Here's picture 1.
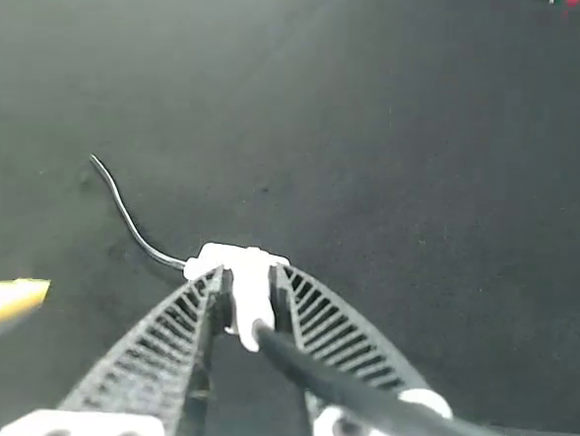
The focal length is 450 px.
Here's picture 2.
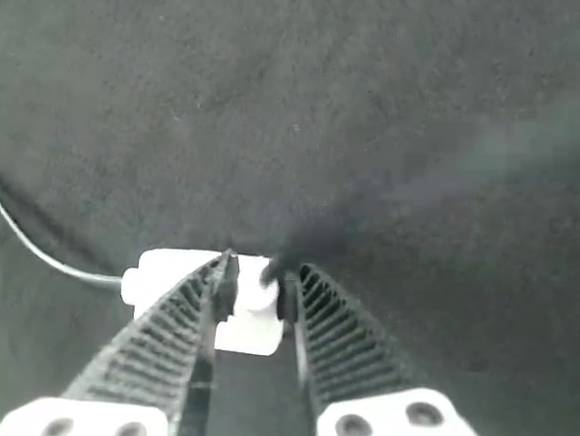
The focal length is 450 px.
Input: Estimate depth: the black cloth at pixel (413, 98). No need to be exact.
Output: 14 cm
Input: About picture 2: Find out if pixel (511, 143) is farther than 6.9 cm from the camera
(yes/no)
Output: yes
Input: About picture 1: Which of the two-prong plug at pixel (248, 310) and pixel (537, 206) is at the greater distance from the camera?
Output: pixel (537, 206)
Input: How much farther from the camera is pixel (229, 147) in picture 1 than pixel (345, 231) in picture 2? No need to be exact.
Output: 15 cm
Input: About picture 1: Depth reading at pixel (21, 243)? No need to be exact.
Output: 28 cm
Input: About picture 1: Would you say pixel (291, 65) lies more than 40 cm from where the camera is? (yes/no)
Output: no
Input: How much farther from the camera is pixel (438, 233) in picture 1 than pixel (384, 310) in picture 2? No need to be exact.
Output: 9 cm
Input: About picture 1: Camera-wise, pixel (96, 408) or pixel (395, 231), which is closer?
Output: pixel (96, 408)
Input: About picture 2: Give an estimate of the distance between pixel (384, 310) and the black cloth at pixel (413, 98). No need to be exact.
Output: 7 cm
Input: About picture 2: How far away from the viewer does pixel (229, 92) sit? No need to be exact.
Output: 15 cm
